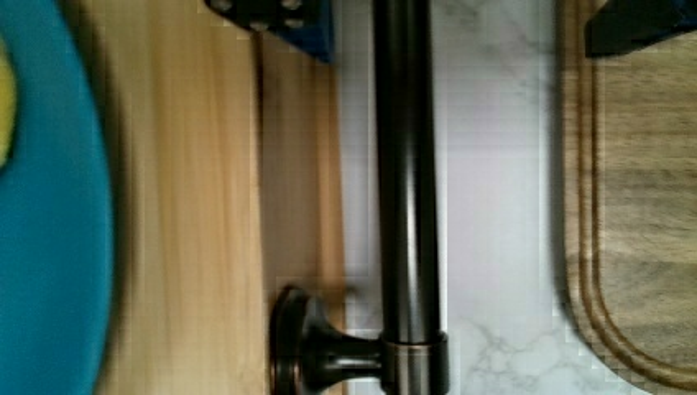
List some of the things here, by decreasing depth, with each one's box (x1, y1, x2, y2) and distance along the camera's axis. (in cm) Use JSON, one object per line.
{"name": "wooden cutting board", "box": [562, 0, 697, 393], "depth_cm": 23.3}
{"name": "dark bronze metal handle", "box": [271, 0, 449, 395], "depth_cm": 17.5}
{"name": "wooden cutting board", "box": [61, 0, 344, 395], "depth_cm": 14.5}
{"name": "blue plate", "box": [0, 0, 113, 395], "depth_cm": 14.3}
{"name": "yellow object", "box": [0, 41, 16, 168], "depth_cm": 14.1}

